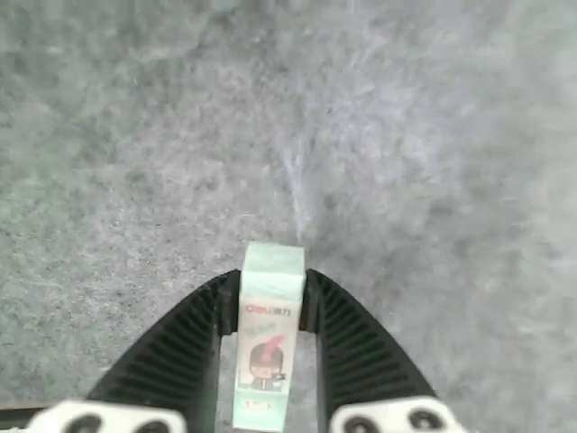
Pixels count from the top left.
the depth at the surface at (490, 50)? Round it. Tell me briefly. 15 centimeters from the camera.
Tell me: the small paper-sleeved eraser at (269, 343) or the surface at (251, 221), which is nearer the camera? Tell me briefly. That would be the small paper-sleeved eraser at (269, 343).
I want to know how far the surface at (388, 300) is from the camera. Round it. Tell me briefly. Approximately 18 centimeters.
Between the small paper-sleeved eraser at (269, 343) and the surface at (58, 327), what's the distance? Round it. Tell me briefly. 10 centimeters
